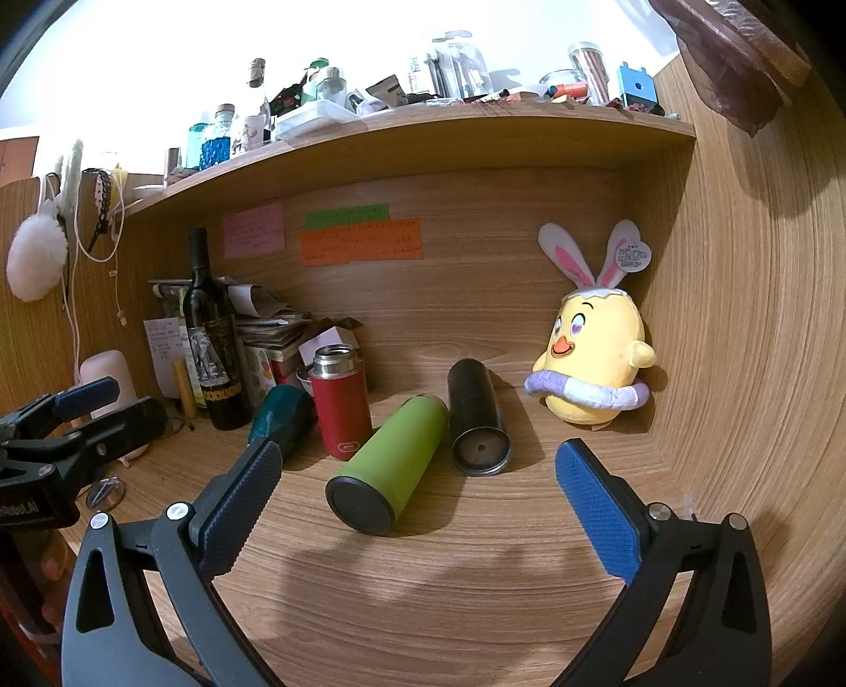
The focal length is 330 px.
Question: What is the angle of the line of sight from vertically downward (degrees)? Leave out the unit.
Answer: 73

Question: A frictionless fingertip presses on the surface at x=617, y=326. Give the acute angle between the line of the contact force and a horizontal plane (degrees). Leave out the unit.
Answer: 35

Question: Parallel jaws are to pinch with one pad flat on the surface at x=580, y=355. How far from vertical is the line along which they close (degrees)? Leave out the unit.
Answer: 61

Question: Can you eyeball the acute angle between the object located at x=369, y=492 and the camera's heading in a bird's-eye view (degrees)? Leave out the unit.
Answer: 28

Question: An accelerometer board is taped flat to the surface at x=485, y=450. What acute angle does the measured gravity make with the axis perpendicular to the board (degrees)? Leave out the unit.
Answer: 90

